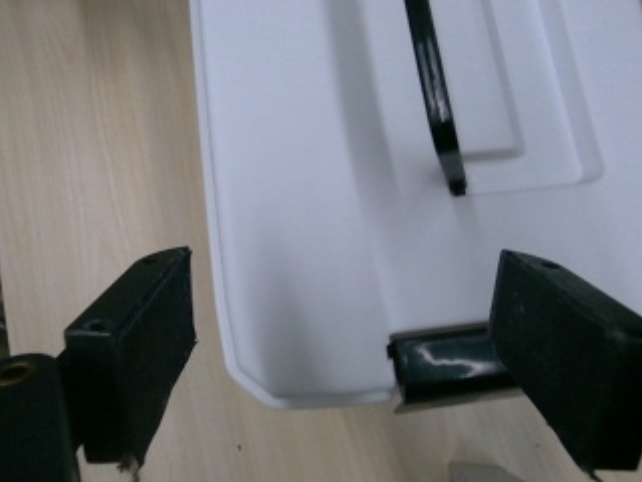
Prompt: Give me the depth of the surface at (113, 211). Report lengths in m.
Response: I'd estimate 0.292 metres.

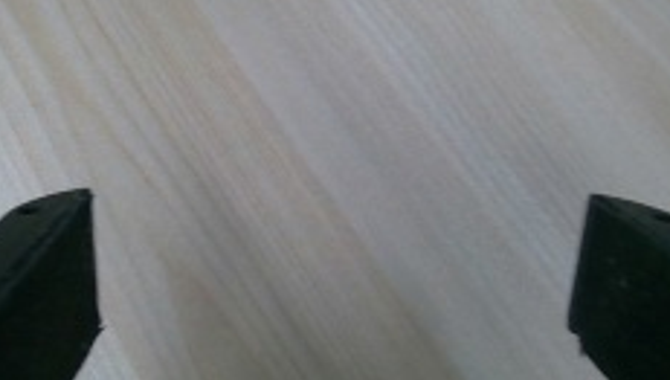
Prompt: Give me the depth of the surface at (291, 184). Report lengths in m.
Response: I'd estimate 0.149 metres.

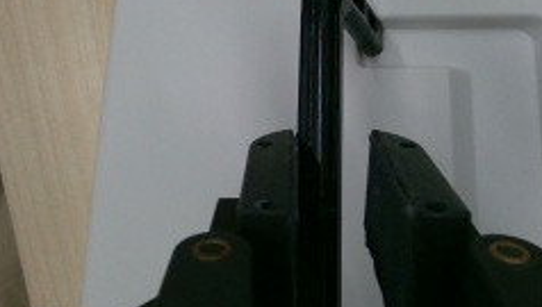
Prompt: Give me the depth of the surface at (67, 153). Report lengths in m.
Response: I'd estimate 0.190 metres.

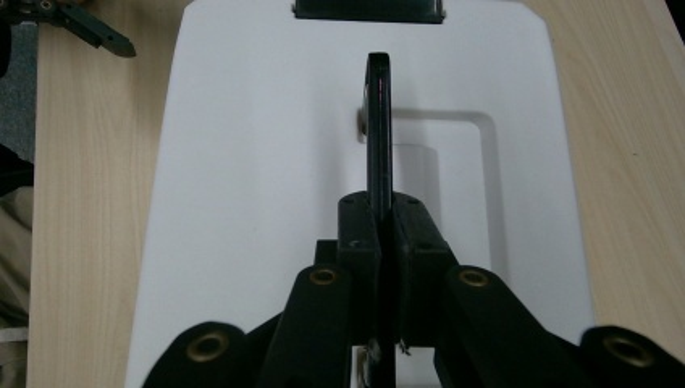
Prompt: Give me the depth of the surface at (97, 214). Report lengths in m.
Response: I'd estimate 0.287 metres.

